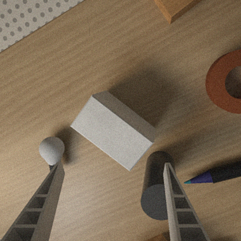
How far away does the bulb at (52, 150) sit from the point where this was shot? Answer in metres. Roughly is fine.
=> about 0.25 metres
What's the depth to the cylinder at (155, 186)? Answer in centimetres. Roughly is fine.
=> about 18 centimetres
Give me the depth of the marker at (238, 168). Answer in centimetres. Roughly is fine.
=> about 23 centimetres
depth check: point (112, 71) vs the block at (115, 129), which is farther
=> point (112, 71)
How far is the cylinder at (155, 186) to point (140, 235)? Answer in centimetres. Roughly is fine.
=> about 14 centimetres
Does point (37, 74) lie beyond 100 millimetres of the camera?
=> yes
